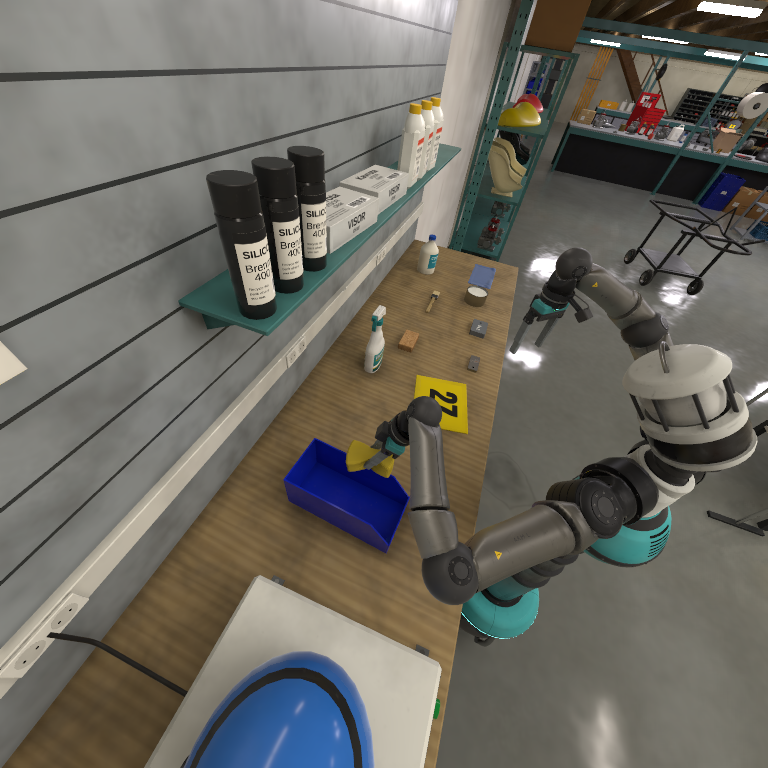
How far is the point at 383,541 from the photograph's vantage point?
0.779 m

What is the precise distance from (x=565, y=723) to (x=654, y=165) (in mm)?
10135

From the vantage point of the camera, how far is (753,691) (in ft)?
4.702

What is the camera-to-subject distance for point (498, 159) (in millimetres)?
3376

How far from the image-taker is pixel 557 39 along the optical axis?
105.78 inches

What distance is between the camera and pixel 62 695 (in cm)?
60.2

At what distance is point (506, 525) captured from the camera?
0.539 m

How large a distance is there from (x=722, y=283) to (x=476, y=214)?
348.7 cm

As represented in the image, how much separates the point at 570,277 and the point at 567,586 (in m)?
1.662

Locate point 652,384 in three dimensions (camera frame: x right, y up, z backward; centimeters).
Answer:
(41.9, -0.1, -50.2)

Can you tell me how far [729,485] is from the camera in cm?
216.8

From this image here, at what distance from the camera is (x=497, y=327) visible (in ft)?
5.150

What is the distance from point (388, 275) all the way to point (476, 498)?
4.198 ft

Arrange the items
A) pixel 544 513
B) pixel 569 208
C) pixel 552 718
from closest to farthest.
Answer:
1. pixel 544 513
2. pixel 552 718
3. pixel 569 208

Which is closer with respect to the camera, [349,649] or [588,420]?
[349,649]

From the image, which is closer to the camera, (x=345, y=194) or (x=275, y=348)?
(x=345, y=194)

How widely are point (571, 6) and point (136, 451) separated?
13.641 ft

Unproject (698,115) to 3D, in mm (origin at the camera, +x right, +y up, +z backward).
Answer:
(12353, 10547, -12654)

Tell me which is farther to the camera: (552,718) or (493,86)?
(493,86)

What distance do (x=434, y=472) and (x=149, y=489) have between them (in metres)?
0.568

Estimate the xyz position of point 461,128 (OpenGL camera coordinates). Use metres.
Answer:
(0.589, 1.943, -2.450)

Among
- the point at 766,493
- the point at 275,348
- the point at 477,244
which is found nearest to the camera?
the point at 275,348

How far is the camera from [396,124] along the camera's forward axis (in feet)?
3.970
